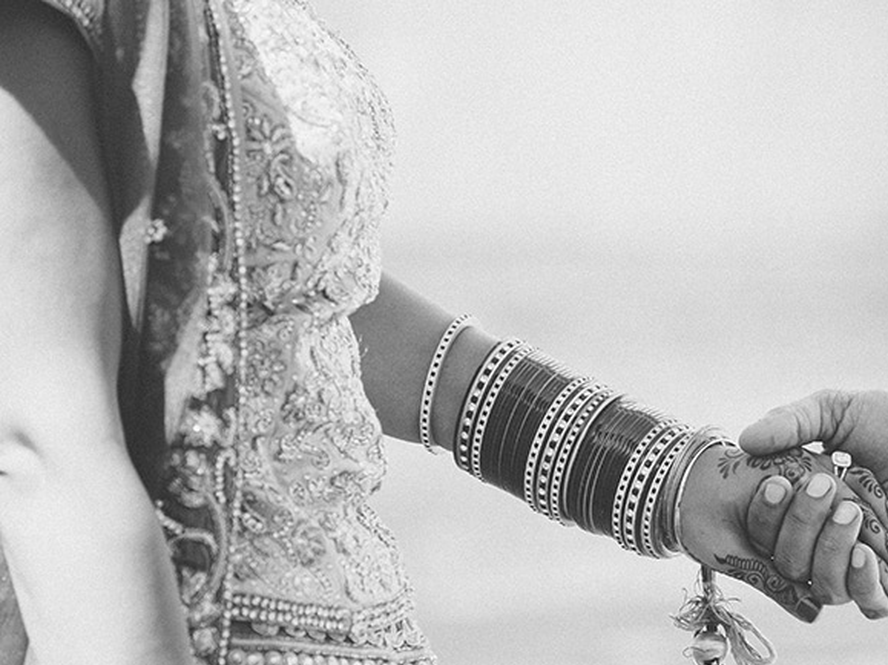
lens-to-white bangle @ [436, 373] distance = 147 centimetres
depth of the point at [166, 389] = 118 centimetres
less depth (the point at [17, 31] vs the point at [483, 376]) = the point at [17, 31]
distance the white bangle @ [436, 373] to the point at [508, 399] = 4 centimetres
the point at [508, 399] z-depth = 148 centimetres
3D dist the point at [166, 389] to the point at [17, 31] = 15 centimetres
